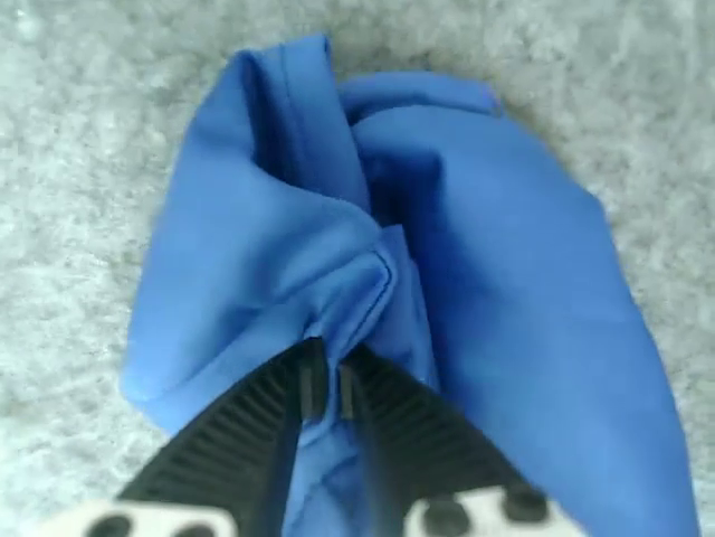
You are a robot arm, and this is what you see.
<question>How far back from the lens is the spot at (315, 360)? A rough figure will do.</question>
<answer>about 12 centimetres</answer>
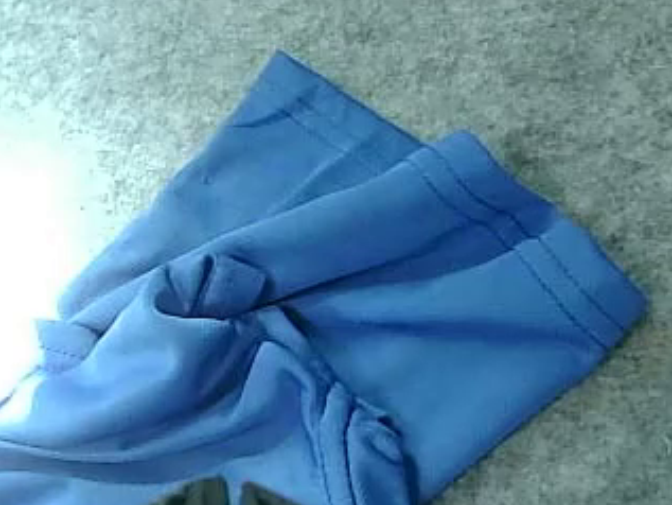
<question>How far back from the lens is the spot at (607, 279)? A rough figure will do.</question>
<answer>about 26 centimetres</answer>
